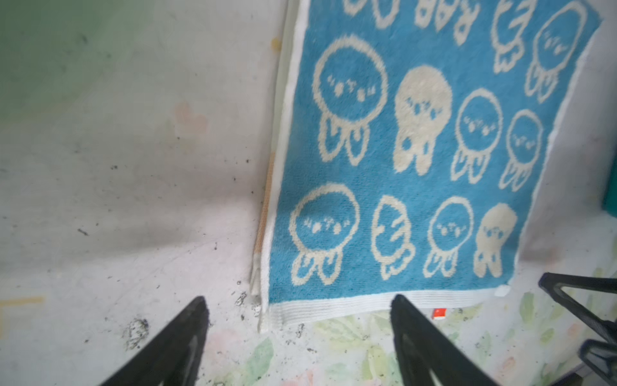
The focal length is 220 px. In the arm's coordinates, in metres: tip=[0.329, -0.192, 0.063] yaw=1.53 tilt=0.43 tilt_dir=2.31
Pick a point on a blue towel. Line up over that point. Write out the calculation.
Blue towel: pixel (429, 93)
Spot straight below the gripper: (277, 262)
Error right in the picture ≈ 0.108 m
Error up in the picture ≈ 0.100 m
Picture right, in the arm's axes = (cos(yaw), sin(yaw)) = (cos(1.53), sin(1.53)) = (0.041, 0.999)
Picture up, in the arm's axes = (-sin(yaw), cos(yaw)) = (-0.999, 0.041)
Move = error right × picture right + error up × picture up = 0.108 × (0.041, 0.999) + 0.100 × (-0.999, 0.041) = (-0.095, 0.112) m
Target = tip + move = (0.329, -0.192) + (-0.095, 0.112) = (0.234, -0.080) m
Length of the move = √((-0.095)² + 0.112²) = 0.147 m
Lined up already (within 0.02 m)? 0.147 ≥ 0.02, so no
